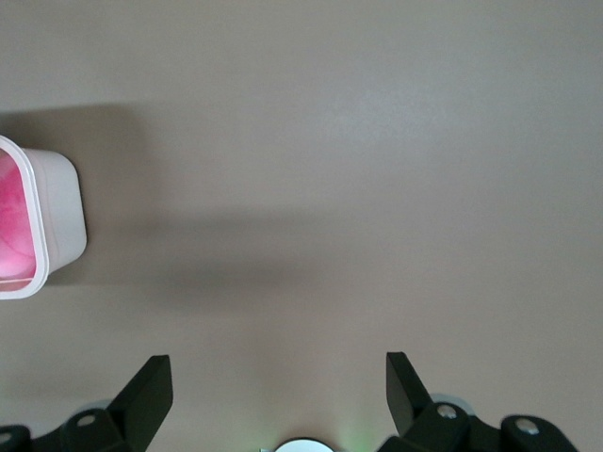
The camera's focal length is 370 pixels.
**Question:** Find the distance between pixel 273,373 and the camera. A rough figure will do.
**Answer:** Estimated at 68 cm.

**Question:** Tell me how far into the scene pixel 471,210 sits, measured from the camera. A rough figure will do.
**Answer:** The camera is 60 cm from pixel 471,210.

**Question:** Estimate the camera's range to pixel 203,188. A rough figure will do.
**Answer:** Close to 62 cm.

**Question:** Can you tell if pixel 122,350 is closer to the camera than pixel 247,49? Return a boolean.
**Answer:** false

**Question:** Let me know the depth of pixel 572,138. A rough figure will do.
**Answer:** Its depth is about 56 cm.

